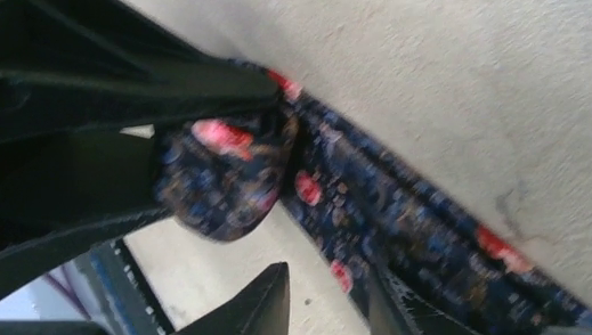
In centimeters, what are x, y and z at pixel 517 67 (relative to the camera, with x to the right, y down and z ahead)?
(4.9, -2.2, 10.5)

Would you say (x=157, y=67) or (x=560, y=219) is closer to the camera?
(x=560, y=219)

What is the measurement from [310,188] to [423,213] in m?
0.047

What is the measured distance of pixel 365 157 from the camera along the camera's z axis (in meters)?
0.146

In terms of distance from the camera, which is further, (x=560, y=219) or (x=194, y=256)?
(x=194, y=256)

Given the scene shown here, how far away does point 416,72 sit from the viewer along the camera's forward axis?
127 mm

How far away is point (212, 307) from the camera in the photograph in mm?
287

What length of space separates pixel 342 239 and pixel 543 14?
0.304 feet

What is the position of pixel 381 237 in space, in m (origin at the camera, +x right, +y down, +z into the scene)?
(0.026, 0.021, 0.146)

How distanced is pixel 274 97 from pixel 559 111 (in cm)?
9.0

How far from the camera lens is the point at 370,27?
0.446 ft

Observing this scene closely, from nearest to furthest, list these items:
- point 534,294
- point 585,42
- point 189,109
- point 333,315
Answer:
point 585,42 < point 534,294 < point 189,109 < point 333,315

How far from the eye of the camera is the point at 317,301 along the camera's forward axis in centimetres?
19.6

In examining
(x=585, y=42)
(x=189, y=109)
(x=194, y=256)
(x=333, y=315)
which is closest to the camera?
(x=585, y=42)

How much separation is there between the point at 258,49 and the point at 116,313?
0.336 m

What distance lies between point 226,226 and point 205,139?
30 mm

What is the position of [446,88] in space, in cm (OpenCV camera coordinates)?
(3.8, -2.0, 12.1)

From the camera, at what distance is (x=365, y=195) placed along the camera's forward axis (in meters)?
0.148

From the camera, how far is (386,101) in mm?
139

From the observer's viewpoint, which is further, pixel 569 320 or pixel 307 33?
pixel 307 33

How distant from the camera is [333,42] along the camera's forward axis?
0.490 feet

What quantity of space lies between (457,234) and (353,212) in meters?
0.037

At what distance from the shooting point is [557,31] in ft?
0.314
